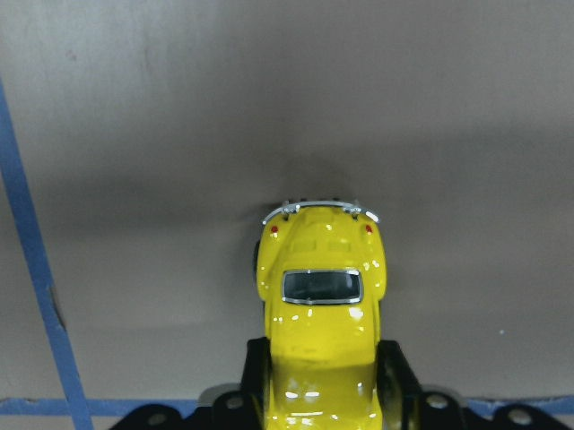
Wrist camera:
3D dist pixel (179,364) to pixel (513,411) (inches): 5.4
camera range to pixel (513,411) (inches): 4.1
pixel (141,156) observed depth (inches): 6.3
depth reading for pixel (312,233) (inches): 5.6
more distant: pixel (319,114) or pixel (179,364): pixel (179,364)
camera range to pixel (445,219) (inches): 6.2
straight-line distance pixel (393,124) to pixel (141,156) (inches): 3.8
